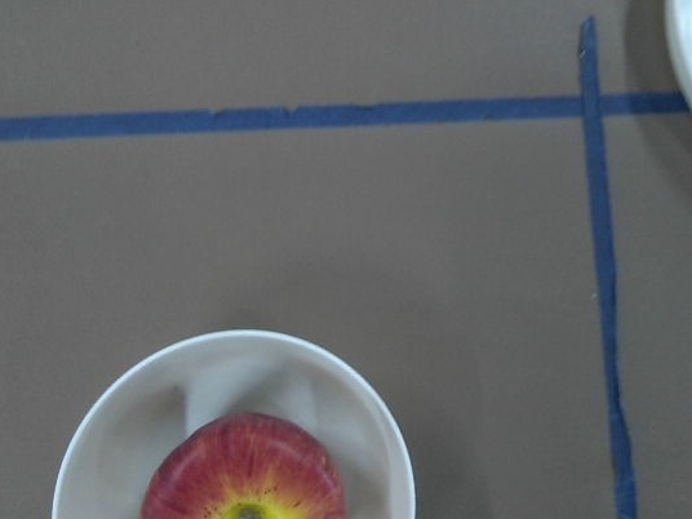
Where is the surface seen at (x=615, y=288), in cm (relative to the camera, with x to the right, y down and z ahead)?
(11.8, 1.3, 25.9)

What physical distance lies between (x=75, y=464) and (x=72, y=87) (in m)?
0.153

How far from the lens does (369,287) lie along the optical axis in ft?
0.834

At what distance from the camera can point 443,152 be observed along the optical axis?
0.261 meters

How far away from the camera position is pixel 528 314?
0.841ft

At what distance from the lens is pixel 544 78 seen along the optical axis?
10.51 inches

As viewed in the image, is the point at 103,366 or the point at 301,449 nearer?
the point at 301,449

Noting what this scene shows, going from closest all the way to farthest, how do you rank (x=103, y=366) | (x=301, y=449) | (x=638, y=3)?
(x=301, y=449) < (x=103, y=366) < (x=638, y=3)

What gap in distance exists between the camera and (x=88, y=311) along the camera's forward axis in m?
0.248

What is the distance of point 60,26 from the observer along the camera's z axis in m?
0.257

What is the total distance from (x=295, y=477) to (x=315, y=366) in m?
0.040

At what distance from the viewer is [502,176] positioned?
262 millimetres

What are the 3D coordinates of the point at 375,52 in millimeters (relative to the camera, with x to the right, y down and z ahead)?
(13, -90, 263)

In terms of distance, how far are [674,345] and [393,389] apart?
126 mm

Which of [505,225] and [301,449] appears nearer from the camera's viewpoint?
[301,449]

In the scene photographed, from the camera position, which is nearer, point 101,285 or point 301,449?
point 301,449

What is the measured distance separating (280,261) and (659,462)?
184 millimetres

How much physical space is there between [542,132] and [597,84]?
0.112 feet

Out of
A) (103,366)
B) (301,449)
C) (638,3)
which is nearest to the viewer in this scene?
(301,449)

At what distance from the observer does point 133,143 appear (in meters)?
0.255

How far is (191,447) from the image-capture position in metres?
0.202

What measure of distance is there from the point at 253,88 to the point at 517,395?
0.173 metres

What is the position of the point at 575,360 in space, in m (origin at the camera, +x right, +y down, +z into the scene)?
(0.099, 0.044, 0.255)
